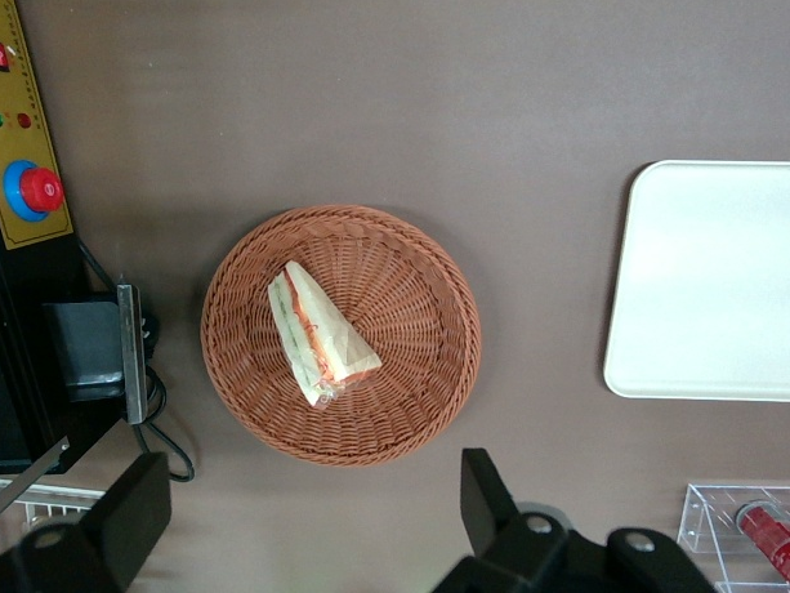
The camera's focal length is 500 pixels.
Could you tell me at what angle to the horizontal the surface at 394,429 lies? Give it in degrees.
Approx. 55°
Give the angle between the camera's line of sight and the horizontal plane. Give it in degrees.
Approx. 73°
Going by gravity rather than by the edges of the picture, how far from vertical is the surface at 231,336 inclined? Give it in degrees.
Approx. 30°
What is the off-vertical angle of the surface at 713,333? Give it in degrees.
Approx. 90°
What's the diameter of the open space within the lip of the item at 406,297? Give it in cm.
Approx. 27.4 cm
